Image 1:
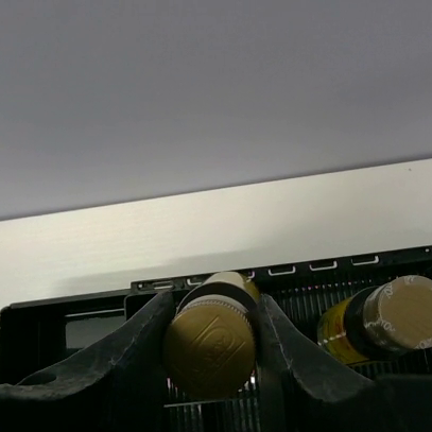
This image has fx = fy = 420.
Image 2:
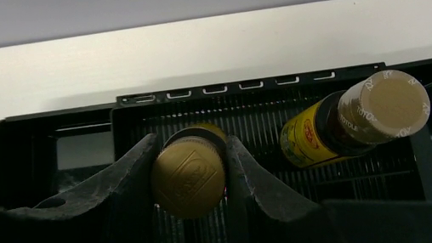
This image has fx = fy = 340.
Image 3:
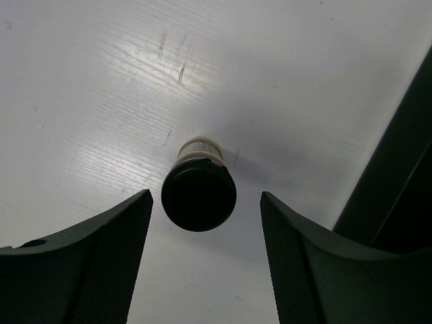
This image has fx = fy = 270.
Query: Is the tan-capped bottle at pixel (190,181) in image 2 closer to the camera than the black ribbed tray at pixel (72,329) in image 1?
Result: Yes.
